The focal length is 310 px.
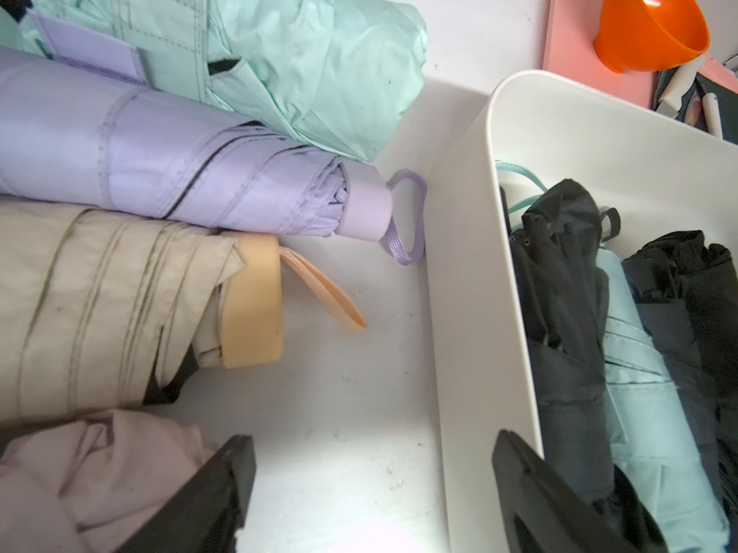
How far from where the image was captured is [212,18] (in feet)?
0.387

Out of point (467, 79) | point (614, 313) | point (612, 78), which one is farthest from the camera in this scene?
point (612, 78)

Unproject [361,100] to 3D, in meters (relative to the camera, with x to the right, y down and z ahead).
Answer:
(-0.003, -0.072, 0.134)

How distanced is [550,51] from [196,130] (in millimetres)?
334

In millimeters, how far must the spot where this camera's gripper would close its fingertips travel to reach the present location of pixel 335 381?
65

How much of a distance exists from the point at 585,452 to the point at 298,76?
17.5cm

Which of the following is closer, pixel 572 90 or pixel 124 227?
pixel 124 227

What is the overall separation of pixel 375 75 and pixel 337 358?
0.407 feet

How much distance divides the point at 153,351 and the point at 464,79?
271mm

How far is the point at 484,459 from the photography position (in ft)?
0.395

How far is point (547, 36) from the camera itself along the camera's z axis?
29.8cm

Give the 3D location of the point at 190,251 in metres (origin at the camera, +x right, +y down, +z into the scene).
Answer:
(-0.066, -0.009, 0.116)

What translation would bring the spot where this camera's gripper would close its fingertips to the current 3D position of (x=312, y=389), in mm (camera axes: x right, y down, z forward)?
(-30, 3, 57)

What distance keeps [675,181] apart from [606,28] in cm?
17.5

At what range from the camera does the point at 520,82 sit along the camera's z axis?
150 millimetres

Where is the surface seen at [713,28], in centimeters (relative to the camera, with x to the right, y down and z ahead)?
(53.3, -35.9, 46.0)

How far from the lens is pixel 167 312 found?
110 mm

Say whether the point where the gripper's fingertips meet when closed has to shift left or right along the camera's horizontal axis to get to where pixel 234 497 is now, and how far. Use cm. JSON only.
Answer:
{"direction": "left", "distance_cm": 3.8}

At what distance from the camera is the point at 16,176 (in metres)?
0.098

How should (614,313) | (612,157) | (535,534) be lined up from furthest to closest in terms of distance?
(612,157), (614,313), (535,534)

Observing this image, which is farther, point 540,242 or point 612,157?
point 612,157

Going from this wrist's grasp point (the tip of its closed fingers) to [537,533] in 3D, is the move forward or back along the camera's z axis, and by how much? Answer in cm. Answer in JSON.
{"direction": "back", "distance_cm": 2.2}

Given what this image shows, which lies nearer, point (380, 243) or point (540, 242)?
point (540, 242)

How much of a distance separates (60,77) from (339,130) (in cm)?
9.8

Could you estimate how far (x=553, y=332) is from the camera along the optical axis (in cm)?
11.4

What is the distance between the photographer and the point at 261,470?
139mm

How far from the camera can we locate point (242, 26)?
0.389 feet
